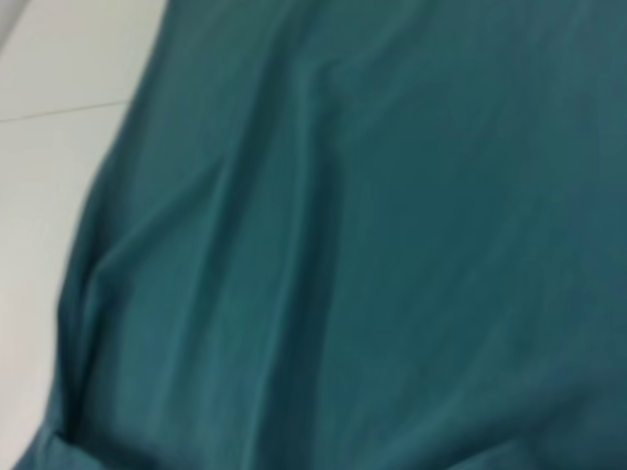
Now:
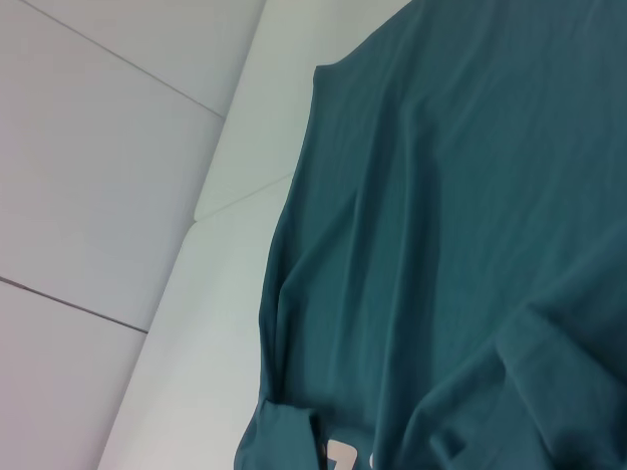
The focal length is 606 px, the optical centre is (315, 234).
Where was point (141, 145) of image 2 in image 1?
out of view
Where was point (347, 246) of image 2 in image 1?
[199, 234]
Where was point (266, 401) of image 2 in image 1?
[55, 435]
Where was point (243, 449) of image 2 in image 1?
out of view
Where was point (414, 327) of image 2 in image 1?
[293, 384]
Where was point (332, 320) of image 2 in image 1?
[165, 333]
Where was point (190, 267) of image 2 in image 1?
out of view
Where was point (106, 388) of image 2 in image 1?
out of view
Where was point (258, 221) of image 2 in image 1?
[65, 157]
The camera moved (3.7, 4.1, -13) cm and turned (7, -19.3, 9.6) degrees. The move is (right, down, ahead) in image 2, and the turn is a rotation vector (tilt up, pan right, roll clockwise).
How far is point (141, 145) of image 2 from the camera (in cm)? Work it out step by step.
Match in image 1: out of view, so can't triangulate
Depth ≈ 101.3 cm
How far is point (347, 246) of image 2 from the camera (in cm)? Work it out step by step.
Match in image 1: (199, 234)
Lens distortion: small
Corrected for the turn = (199, 234) rotated by (-7, 19.3, -9.6) degrees = (412, 311)
Shift in x = 412 - 347 = 65 px
Pixels from centre = 412 - 315 = 97 px
Depth = (focal length · move right - pixels from centre · move ahead) / shift = (606 · 3.7 - 97 · (-13)) / 65 = (2242.2 - (-1261)) / 65 = 3503.2 / 65 = 53.9 cm
